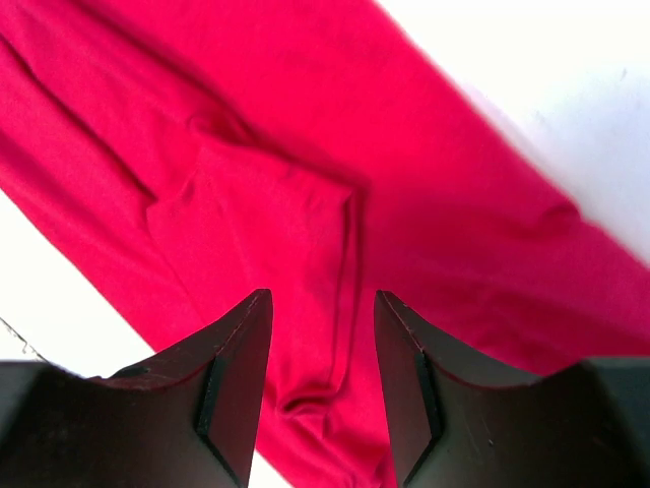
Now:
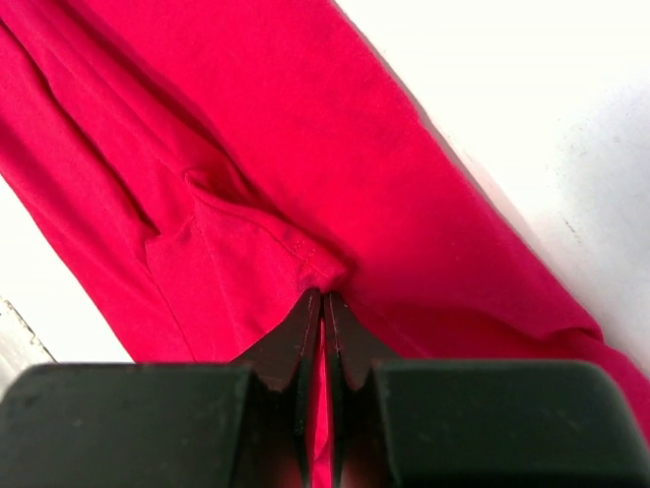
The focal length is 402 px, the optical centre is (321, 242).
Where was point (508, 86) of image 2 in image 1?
out of view
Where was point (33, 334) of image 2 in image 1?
[24, 343]
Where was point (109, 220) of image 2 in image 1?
[105, 195]
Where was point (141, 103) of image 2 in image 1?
[134, 65]
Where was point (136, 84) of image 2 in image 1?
[126, 48]
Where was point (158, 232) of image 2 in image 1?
[156, 198]
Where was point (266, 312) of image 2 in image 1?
[276, 253]
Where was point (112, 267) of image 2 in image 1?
[111, 245]
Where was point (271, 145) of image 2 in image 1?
[266, 87]
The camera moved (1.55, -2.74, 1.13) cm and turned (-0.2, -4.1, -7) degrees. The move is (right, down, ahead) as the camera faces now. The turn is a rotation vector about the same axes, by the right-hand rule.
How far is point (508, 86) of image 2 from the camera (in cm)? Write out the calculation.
Same point in image 1: out of view, so can't triangulate
Estimated depth ~ 10.6 cm
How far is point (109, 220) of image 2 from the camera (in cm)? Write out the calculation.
Same point in image 1: (105, 195)
Lens distortion: small
Corrected for the turn = (105, 195) rotated by (0.2, 4.1, 7) degrees = (148, 172)
Disparity in y = 172 - 220 = -48 px
Pixels from centre = 172 - 242 = -70 px
Depth = (focal length * move down - pixels from centre * move ahead) / disparity = (402 * (-2.74) - (-70) * 1.13) / (-48) = (-1101.48 - (-79.1)) / (-48) = -1022.38 / (-48) = 21.3 cm
